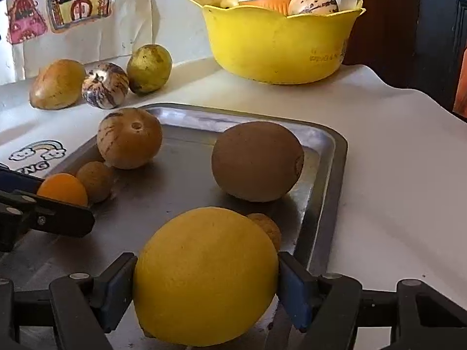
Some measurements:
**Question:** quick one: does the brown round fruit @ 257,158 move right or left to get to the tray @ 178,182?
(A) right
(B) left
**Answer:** B

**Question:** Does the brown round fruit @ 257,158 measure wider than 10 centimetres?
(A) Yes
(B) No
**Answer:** B

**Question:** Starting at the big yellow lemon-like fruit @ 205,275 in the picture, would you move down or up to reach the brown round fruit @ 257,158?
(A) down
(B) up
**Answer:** B

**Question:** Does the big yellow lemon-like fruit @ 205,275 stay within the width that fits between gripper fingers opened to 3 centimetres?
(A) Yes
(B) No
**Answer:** B

